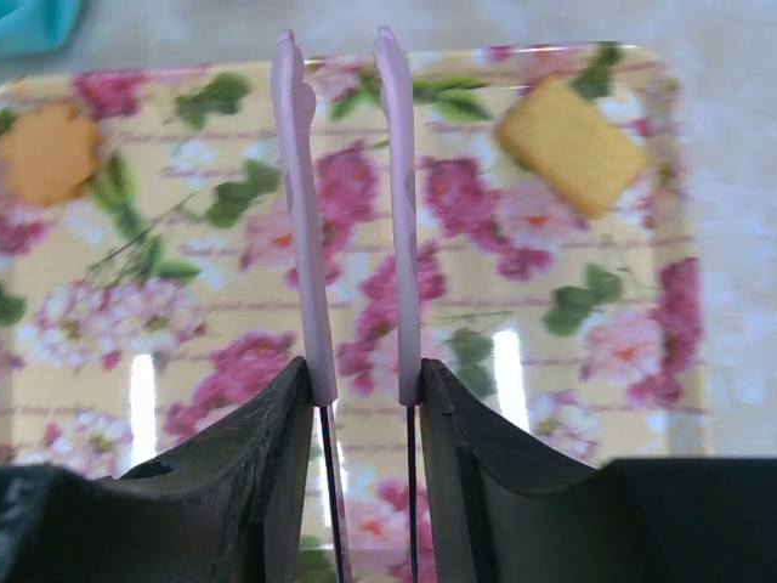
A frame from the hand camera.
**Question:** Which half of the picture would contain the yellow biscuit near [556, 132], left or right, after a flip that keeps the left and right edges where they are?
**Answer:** right

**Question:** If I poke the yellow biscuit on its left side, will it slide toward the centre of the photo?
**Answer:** no

